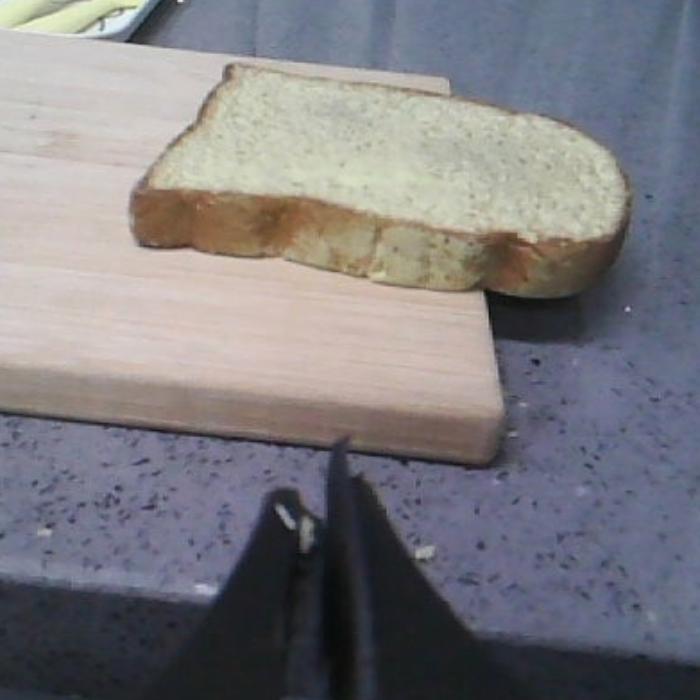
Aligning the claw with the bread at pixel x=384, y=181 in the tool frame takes 1.9 centimetres to the right and 1.6 centimetres up.
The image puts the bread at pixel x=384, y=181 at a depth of 25.9 centimetres.
